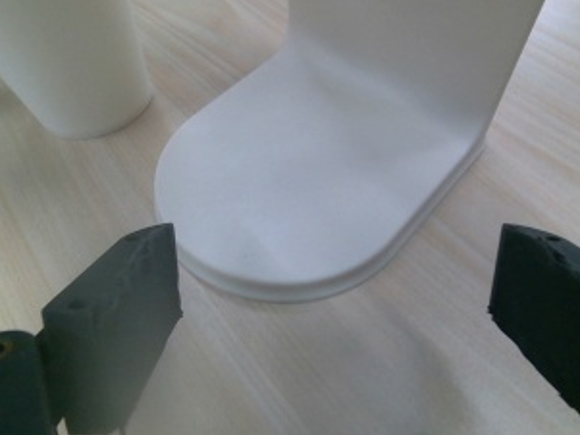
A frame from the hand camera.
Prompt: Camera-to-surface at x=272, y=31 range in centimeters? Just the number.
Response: 23.8

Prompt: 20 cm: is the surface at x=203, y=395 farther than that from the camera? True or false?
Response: False

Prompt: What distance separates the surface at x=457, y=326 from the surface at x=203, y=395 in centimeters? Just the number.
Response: 8.2

